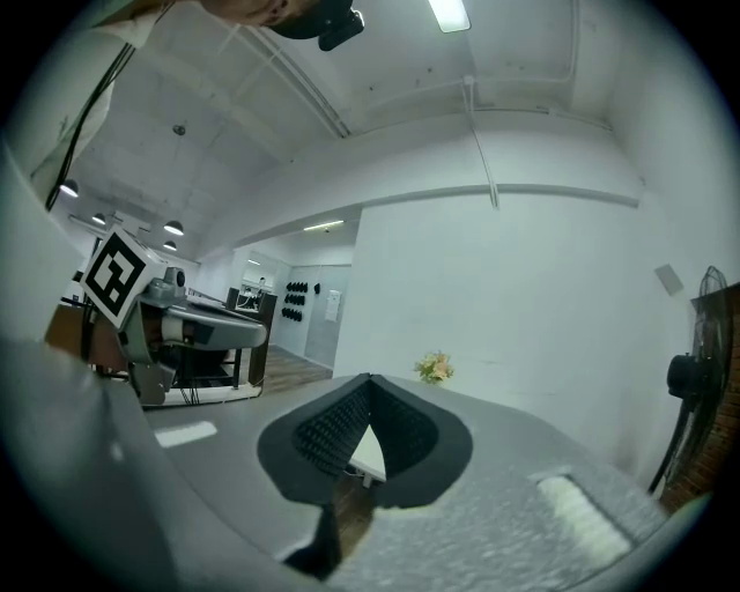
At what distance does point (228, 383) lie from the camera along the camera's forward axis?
1.525 meters

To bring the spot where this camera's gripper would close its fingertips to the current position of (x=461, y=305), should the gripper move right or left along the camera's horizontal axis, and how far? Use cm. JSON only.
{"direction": "right", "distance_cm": 51.2}

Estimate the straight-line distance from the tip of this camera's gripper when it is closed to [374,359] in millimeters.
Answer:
1023

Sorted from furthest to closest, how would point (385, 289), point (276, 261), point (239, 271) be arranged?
1. point (276, 261)
2. point (239, 271)
3. point (385, 289)

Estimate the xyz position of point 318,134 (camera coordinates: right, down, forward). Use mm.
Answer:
(-731, -2171, 1907)

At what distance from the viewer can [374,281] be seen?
118.7 cm

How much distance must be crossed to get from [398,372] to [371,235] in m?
0.976

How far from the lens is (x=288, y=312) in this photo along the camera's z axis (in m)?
4.242

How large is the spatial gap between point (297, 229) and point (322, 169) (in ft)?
2.584

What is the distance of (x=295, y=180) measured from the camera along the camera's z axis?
6.722 feet

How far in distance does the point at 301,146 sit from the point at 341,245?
204.5 cm

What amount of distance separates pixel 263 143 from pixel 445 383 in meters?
3.550

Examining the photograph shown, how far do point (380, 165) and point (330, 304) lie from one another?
2.832 m

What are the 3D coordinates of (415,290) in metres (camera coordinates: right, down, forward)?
(0.272, 0.003, 1.046)

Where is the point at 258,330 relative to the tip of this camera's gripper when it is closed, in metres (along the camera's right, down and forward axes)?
(-0.116, -0.010, 0.063)

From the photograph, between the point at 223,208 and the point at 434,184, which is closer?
the point at 434,184

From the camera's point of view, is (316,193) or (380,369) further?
(316,193)

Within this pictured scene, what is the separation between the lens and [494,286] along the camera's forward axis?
2.779 feet

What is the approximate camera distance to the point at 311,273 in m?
4.122

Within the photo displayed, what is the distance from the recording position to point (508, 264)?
834 millimetres

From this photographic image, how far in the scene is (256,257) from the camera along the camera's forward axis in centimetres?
406.8

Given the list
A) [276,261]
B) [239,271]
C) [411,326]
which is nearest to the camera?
[411,326]

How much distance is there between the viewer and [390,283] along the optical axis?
1.133 metres

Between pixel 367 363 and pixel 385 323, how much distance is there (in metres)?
0.288

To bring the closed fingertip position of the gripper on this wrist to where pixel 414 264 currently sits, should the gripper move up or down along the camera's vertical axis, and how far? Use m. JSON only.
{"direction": "up", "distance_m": 0.220}

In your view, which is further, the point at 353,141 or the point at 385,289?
the point at 353,141

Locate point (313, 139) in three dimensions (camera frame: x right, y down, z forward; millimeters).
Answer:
(-822, -2177, 1990)
